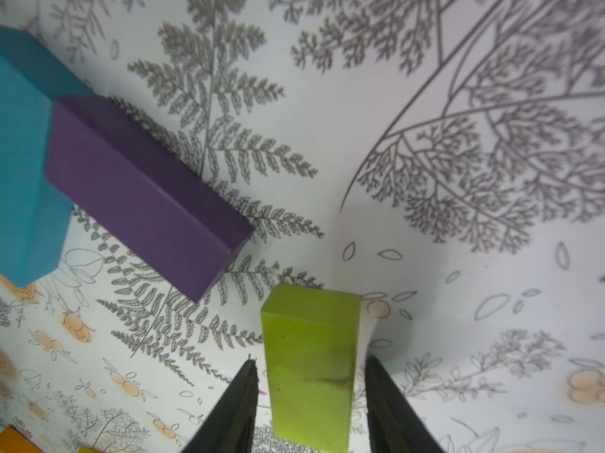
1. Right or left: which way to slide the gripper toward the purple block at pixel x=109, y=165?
left
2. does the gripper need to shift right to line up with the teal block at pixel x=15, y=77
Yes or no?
No.
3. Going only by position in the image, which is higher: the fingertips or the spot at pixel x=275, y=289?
The spot at pixel x=275, y=289.
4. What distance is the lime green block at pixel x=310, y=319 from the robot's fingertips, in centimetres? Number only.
3.0
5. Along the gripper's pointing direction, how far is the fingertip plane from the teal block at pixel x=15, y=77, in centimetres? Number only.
1.4
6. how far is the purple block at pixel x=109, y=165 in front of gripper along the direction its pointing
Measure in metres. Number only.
0.007
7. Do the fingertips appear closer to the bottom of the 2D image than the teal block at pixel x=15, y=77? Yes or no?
Yes.
